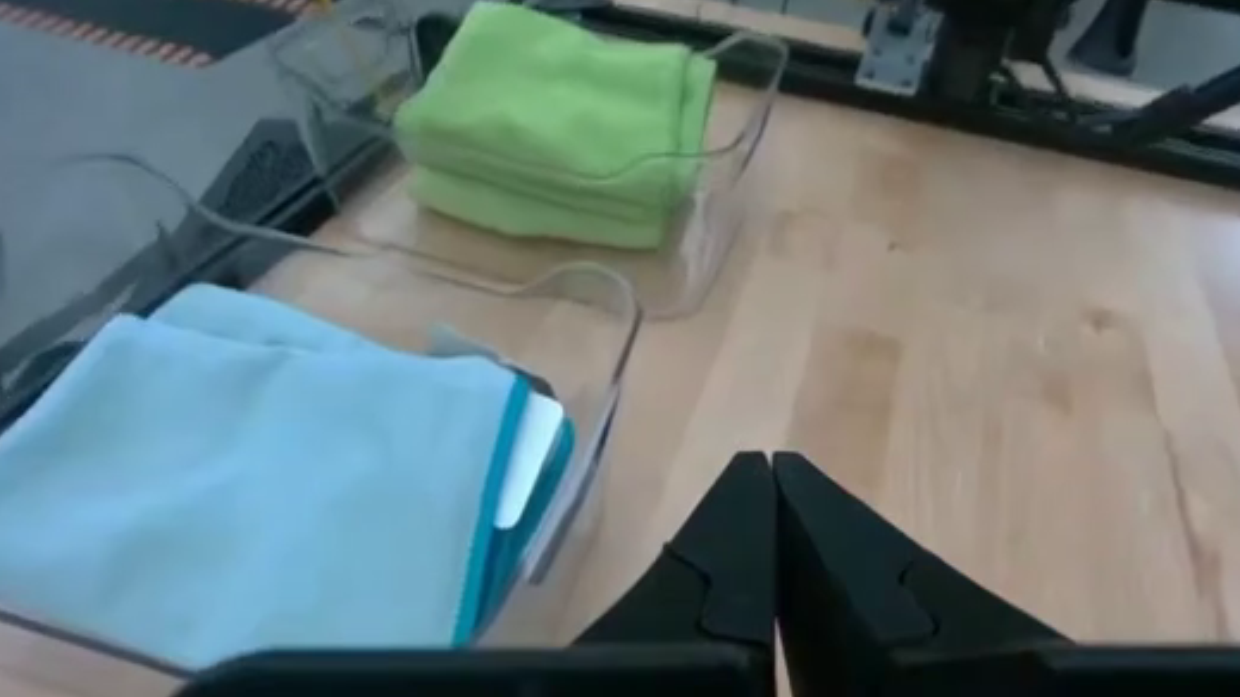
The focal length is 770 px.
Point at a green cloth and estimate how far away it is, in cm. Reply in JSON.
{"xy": [554, 115], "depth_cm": 42.7}
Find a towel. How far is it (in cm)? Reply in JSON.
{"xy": [230, 502], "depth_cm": 26.7}
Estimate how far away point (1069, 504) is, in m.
0.360
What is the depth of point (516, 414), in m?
0.265
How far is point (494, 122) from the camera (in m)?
0.422
